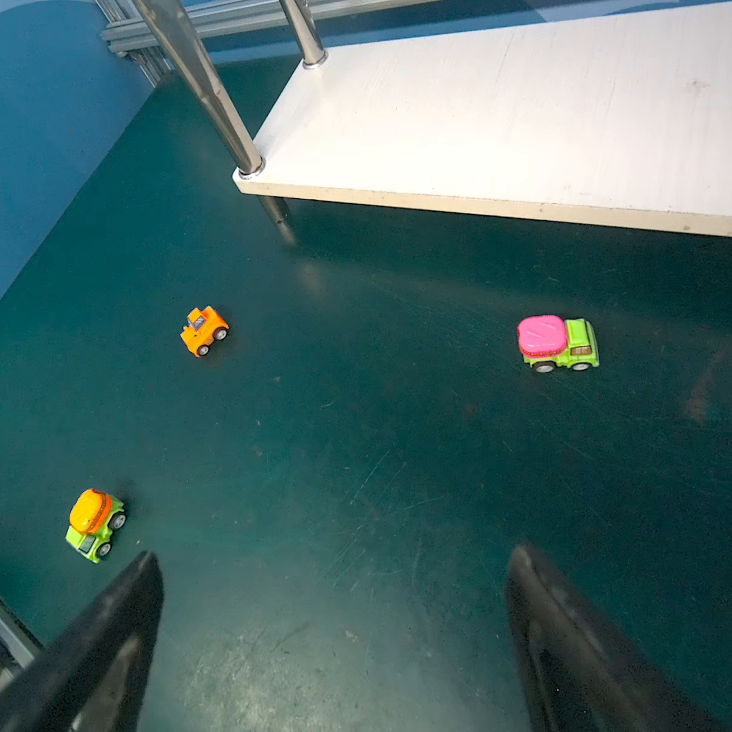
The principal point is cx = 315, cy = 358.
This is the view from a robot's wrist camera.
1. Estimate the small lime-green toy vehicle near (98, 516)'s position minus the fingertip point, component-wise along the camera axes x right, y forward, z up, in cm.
(-18.5, 24.6, -9.1)
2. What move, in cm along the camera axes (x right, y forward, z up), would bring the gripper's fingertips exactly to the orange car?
(-11.5, 30.9, 5.7)
